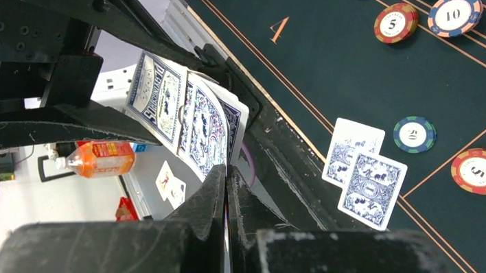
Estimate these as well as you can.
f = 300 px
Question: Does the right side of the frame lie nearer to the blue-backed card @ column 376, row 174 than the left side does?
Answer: Yes

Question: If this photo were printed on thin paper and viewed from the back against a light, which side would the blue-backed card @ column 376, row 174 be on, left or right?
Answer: Left

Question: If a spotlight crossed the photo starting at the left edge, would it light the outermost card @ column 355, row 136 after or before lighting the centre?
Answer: After

